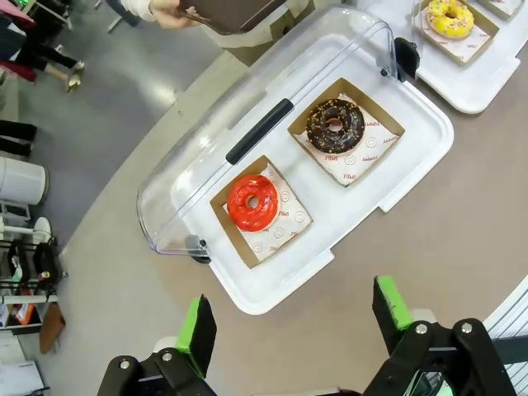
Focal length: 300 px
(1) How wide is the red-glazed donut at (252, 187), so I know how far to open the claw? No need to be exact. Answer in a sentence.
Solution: The breadth of the red-glazed donut at (252, 187) is about 9 cm.
